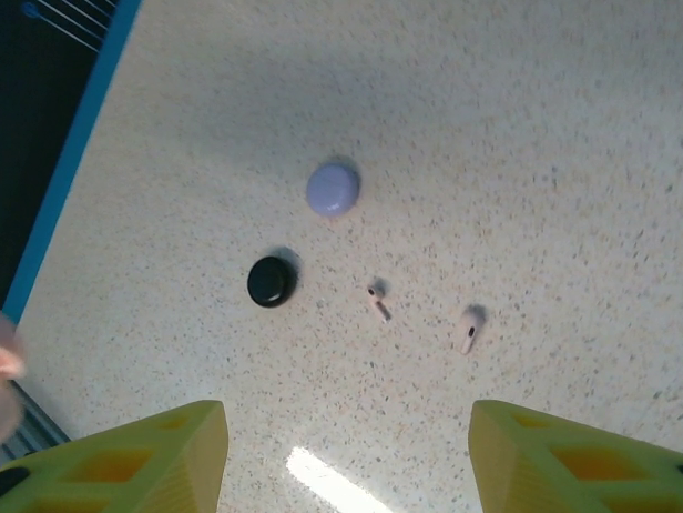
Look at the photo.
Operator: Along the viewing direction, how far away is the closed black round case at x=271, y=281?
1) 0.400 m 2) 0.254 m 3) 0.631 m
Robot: 1) 0.400 m
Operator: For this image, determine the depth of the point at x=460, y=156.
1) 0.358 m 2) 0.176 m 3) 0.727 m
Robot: 1) 0.358 m
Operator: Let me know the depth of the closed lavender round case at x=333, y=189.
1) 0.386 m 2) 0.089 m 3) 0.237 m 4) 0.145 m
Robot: 1) 0.386 m
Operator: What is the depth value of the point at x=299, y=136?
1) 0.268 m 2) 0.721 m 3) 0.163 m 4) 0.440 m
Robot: 4) 0.440 m
